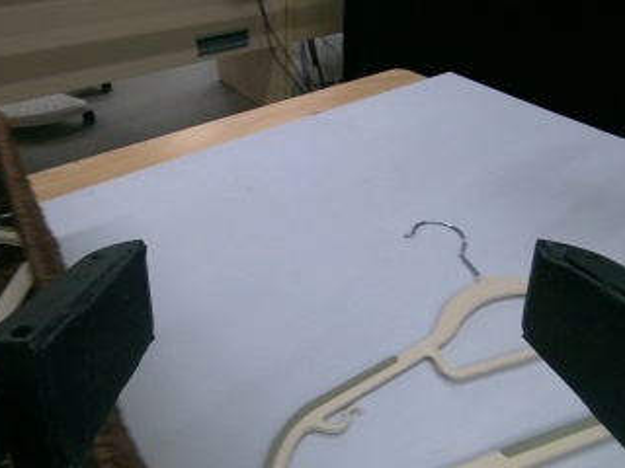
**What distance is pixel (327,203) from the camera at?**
0.418 m.

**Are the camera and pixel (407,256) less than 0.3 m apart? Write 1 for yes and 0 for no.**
0

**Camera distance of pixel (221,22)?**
1.468 m.

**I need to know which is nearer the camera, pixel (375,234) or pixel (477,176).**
Pixel (375,234).

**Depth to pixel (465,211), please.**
0.417 m.

